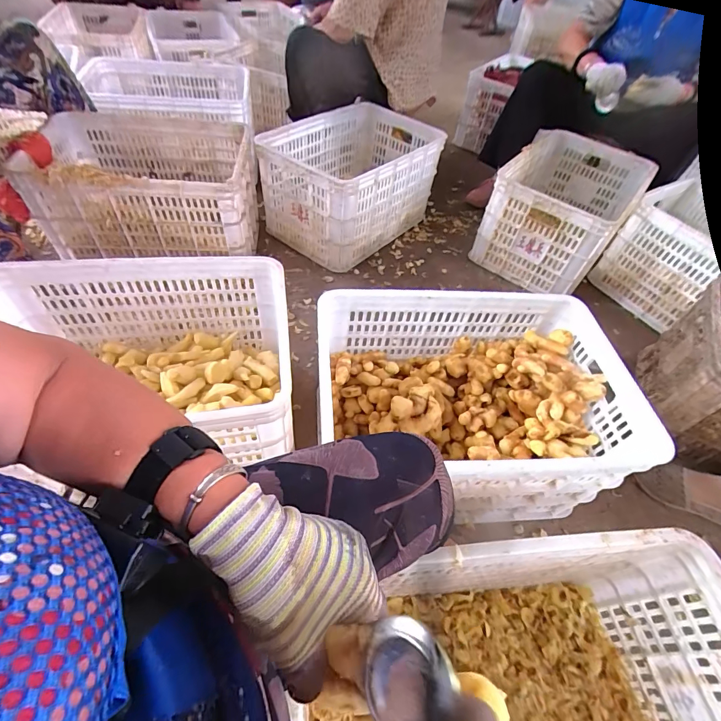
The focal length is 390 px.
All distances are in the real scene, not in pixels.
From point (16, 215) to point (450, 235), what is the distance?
126.7 centimetres

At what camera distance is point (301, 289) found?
3.653 ft

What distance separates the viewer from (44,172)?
0.819m

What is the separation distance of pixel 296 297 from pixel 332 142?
2.321 feet

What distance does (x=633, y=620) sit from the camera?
0.582 m

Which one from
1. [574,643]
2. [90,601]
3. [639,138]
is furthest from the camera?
[639,138]

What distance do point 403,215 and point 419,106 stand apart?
20.94 inches

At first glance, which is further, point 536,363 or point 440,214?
point 440,214

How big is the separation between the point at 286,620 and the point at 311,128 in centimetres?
134.5

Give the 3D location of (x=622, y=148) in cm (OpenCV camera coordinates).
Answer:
(90.5, -73.4, 133.2)

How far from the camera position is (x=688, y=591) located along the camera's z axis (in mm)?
503

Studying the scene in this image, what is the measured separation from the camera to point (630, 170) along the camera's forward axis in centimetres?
130.7

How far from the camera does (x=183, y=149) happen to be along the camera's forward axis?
44.52 inches

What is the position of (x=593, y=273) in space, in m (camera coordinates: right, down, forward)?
(0.754, -0.282, 1.246)

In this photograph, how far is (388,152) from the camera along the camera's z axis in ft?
4.710

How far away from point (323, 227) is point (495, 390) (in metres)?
0.662

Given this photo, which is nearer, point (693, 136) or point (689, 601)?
point (689, 601)

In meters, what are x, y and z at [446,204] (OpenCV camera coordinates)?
(0.351, -0.633, 1.568)

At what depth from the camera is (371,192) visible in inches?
41.93

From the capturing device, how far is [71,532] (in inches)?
6.95

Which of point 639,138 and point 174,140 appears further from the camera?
point 639,138

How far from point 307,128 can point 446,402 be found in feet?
3.159

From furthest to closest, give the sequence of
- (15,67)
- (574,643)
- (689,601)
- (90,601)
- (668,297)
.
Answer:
(668,297) > (15,67) > (574,643) > (689,601) > (90,601)
